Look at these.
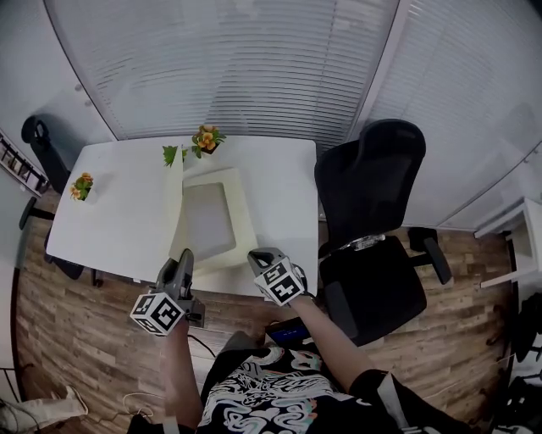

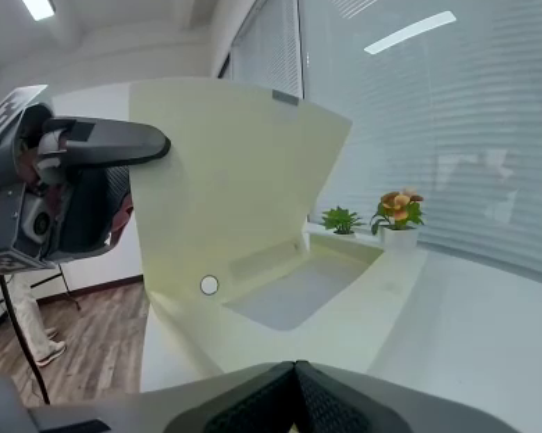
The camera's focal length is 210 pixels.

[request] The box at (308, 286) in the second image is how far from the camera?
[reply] 299 millimeters
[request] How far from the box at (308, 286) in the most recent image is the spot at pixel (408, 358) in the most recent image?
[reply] 175 millimeters
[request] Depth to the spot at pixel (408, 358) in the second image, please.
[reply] 142 millimeters
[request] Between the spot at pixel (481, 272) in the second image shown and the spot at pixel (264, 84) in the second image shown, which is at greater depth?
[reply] the spot at pixel (264, 84) in the second image shown
